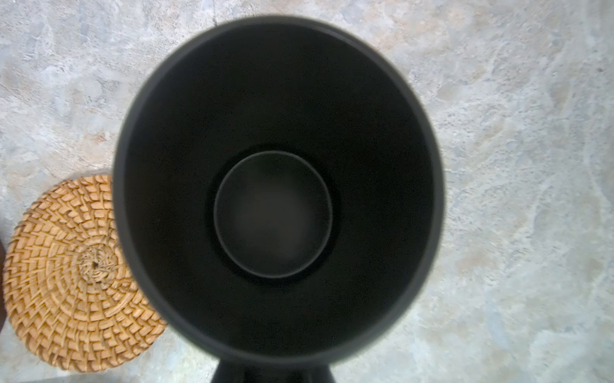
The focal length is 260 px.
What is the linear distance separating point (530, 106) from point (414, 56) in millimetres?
83

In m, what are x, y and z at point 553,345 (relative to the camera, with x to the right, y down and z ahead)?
(0.146, 0.086, 0.182)

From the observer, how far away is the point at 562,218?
0.629ft

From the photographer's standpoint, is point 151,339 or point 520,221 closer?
point 151,339

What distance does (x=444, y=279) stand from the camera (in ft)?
0.579

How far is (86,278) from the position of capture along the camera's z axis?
5.47 inches

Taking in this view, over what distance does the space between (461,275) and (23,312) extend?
0.861 ft

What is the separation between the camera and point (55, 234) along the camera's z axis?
5.43 inches

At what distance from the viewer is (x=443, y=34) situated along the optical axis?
194 mm

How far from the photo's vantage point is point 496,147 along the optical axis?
0.190 m

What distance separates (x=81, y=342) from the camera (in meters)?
0.135

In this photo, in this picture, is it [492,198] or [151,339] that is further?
[492,198]

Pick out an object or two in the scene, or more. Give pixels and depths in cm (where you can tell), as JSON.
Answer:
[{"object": "tan woven rattan coaster", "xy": [72, 275], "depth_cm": 13.7}, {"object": "round black mug", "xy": [274, 113]}]

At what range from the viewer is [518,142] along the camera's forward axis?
0.193 metres

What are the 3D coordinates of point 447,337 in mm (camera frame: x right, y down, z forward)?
(83, 83, 173)

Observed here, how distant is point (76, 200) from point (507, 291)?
27.0 cm

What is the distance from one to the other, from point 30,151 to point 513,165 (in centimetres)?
31.4
